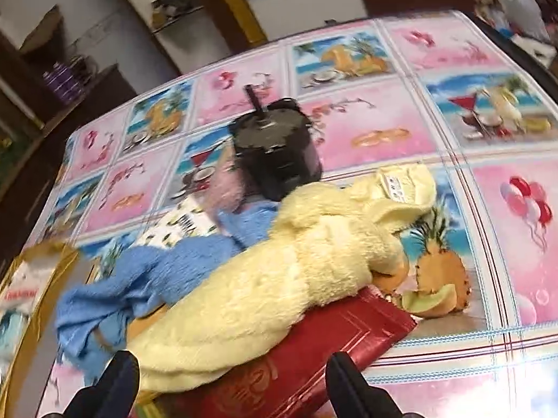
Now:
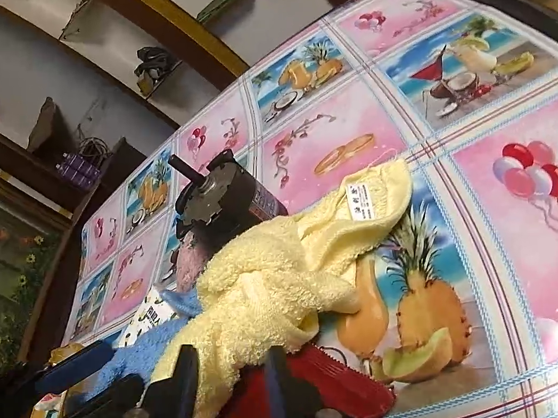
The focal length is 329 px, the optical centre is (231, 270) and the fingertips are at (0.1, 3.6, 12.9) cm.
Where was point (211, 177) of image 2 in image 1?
[270, 116]
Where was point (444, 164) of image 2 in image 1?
[464, 172]
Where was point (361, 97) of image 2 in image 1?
[401, 98]
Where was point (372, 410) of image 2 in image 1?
[398, 330]
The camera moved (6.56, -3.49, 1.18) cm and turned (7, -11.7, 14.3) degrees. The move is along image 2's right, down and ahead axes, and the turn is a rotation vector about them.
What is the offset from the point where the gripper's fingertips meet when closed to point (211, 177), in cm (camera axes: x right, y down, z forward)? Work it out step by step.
Match in image 1: (270, 116)
Lens distortion: large, but it mostly cancels out here
Corrected for the turn = (270, 116) rotated by (-7, 11.7, -14.3) degrees = (302, 145)
Shift in x = 302 − 211 = 91 px
Pixels from centre = 302 − 231 = 71 px
Depth = (focal length × move right − pixels from centre × move ahead) ÷ shift = (329 × 6.56 − 71 × 1.18) ÷ 91 = (2158.24 − 83.78) ÷ 91 = 2074.46 ÷ 91 = 22.8 cm
Right of the camera ≈ -1.5 cm
Down from the camera ≈ -6.7 cm
From the fingertips = (right, down, depth) − fingertips = (-1.5, -6.7, 22.8) − (0.1, 3.6, 12.9) = (-1.6, -10.3, 9.9) cm
Would closing now pinch that exact spot? no
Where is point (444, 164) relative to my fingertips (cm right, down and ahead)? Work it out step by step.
Match in image 1: (464, 172)
Lens distortion: too large to triangulate
Estimated depth ≈ 15.0 cm
Right of the camera ≈ 12.0 cm
Down from the camera ≈ -6.0 cm
From the fingertips = (right, down, depth) − fingertips = (12.0, -6.0, 15.0) − (0.1, 3.6, 12.9) = (11.9, -9.6, 2.1) cm
Would closing now pinch that exact spot? no
